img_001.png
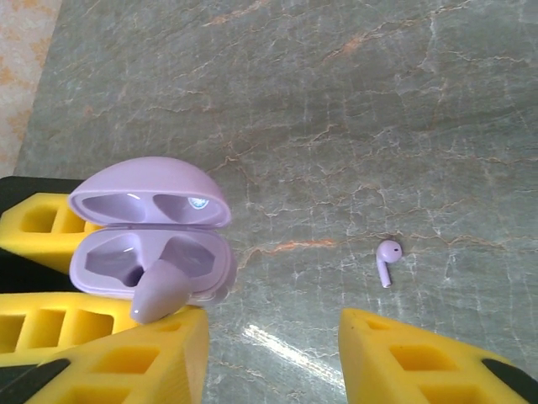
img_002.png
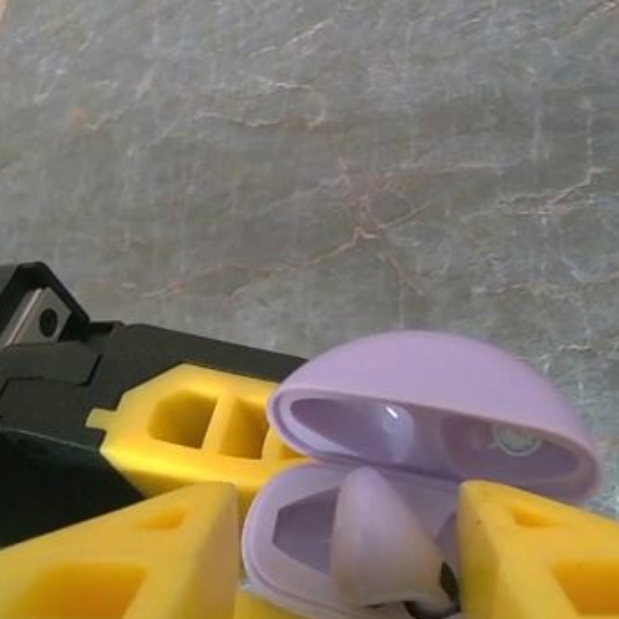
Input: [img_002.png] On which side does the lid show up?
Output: Right.
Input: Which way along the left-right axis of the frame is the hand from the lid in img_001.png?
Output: Right.
